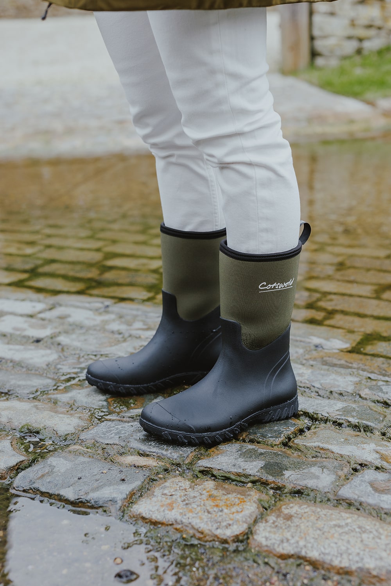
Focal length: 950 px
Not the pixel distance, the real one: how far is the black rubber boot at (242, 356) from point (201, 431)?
Around 0.14 m.

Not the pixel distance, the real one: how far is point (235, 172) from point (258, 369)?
Around 0.33 m.

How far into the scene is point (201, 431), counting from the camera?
Around 1.53 m.

